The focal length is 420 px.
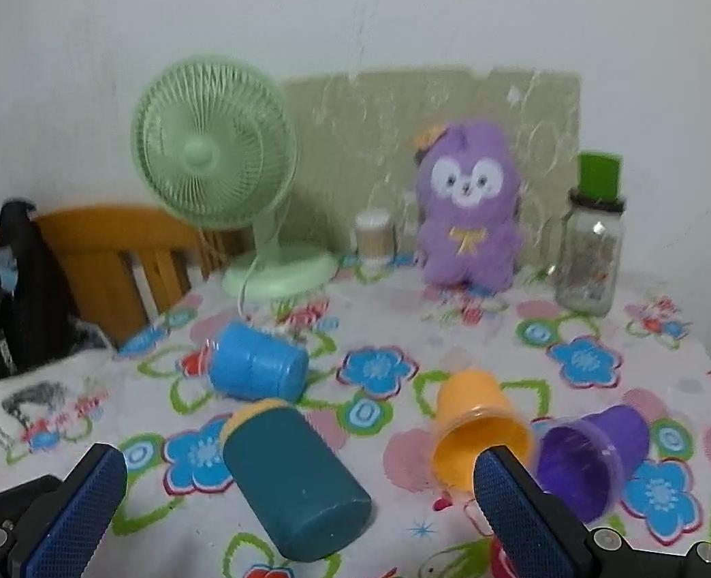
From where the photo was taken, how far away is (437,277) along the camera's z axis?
543mm

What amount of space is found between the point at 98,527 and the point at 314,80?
0.62m

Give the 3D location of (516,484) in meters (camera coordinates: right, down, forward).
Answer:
(0.040, 0.046, 0.088)

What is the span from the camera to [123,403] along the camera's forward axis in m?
0.37

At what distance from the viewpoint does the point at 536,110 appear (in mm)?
504

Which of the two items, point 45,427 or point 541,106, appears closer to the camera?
point 45,427

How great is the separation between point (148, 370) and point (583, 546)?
1.517ft

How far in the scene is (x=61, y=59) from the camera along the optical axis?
646 mm

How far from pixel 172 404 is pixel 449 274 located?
0.36 m

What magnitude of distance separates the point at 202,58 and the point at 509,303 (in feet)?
1.51

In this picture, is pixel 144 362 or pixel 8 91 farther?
pixel 8 91

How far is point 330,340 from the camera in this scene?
18.01 inches

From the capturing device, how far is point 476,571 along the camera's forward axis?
20.6 cm

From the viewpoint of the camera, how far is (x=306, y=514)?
204 millimetres

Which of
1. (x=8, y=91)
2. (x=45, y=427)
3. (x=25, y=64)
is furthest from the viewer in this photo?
(x=8, y=91)

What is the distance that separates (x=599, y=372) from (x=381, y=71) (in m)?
0.47

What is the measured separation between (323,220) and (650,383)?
0.53 metres

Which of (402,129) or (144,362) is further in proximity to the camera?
(402,129)

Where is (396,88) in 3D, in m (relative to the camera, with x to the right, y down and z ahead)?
(0.065, -0.285, 0.550)

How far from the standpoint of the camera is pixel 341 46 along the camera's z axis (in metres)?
0.54

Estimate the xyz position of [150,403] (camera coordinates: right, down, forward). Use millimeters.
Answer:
(-204, 114, 373)

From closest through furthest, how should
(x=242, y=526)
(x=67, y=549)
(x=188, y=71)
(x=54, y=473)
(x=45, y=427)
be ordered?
1. (x=67, y=549)
2. (x=242, y=526)
3. (x=54, y=473)
4. (x=45, y=427)
5. (x=188, y=71)

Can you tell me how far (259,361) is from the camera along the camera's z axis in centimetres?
34.2
